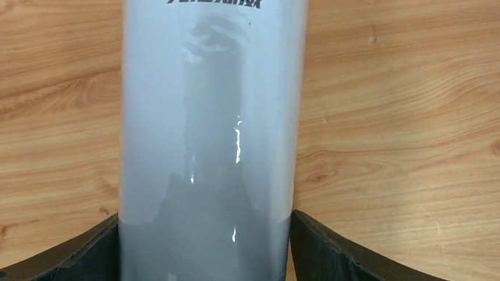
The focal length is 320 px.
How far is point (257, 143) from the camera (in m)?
0.104
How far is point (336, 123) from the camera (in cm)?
14.4
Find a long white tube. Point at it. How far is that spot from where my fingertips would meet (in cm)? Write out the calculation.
Where the fingertips would meet: pixel (211, 217), depth ≈ 14.9 cm
Long white tube: pixel (214, 51), depth ≈ 9.7 cm
Ahead = object depth - fingertip depth = 9.7 - 14.9 = -5.2 cm
Right of the fingertips ≈ 0.1 cm
Down from the fingertips ≈ -5.7 cm
Distance = √(ahead² + right² + down²) = √((-5.2)² + 0.1² + (-5.7)²) = 7.7 cm
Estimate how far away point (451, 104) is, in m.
0.134
